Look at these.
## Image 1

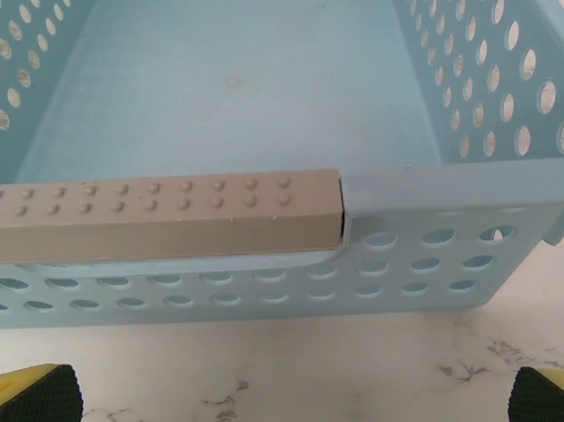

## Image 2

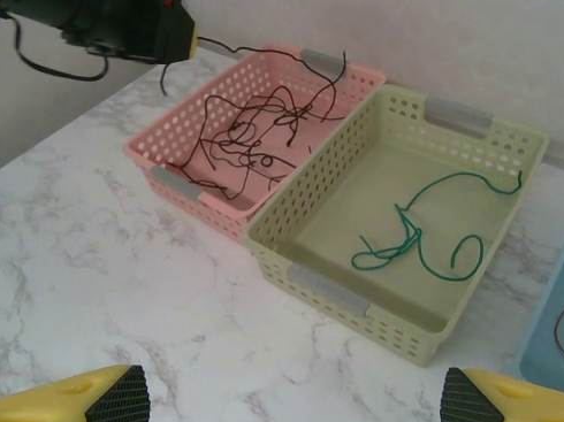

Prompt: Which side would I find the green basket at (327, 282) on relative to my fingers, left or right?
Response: right

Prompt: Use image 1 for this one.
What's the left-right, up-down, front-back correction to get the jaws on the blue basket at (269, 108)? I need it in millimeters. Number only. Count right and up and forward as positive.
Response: [-13, 22, 154]

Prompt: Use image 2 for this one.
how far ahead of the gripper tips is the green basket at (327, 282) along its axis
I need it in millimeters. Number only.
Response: 263

